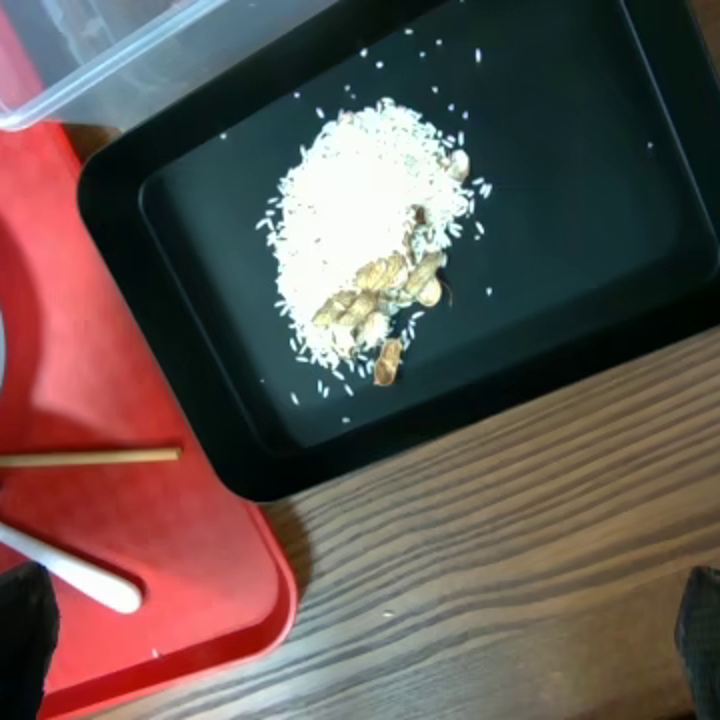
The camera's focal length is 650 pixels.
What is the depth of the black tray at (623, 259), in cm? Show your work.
True size ≈ 26.9 cm
Opposite edges: (137, 319), (716, 88)
Size in the image = √((716 − 137)² + (319 − 88)²) = 623 px
Depth = focal length × true size ÷ size in the image = 650 × 26.9 ÷ 623 = 28.1 cm
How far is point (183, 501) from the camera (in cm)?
37.2
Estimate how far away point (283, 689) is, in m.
0.389
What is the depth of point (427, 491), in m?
0.344
